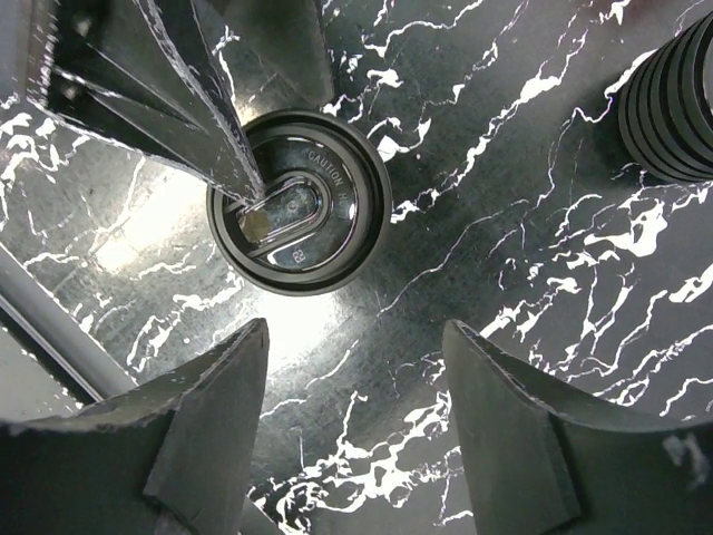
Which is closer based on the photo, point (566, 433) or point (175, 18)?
point (566, 433)

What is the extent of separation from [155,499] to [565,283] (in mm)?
300

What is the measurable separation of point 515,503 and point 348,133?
0.162 m

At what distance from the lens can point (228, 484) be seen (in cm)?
10.1

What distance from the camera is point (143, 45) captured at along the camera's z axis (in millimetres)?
133

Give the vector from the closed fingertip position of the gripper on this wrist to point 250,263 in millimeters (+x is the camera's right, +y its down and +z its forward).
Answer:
(-50, -23, 56)

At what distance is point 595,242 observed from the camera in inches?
11.94

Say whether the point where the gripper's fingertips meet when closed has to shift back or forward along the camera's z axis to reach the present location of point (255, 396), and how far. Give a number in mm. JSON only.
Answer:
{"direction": "back", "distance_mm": 21}

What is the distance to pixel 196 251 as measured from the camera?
0.315 m

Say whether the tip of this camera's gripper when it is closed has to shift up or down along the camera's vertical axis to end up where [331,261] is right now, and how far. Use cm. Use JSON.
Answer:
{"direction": "up", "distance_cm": 2.4}

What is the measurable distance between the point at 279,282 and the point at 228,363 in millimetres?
107

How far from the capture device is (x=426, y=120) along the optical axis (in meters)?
0.298

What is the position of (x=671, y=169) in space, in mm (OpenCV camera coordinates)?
(189, -62, 262)

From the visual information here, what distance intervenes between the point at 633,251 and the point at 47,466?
34.3cm

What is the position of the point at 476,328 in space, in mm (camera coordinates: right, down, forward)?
(83, 40, 314)

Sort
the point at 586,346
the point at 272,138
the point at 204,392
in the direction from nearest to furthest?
the point at 204,392, the point at 272,138, the point at 586,346

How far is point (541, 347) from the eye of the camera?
0.313 metres

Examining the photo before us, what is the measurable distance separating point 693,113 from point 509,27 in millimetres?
129

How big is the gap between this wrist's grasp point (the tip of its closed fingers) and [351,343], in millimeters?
173

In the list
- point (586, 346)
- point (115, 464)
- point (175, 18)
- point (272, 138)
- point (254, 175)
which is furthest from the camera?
point (586, 346)

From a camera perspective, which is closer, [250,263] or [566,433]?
[566,433]

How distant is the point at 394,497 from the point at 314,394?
0.102 metres

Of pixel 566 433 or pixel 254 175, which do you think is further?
pixel 254 175

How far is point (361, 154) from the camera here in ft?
0.653

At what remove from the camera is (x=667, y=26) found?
286 millimetres

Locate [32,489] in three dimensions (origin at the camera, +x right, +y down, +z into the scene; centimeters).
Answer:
(-3.5, 2.3, 4.6)

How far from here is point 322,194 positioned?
0.196 m
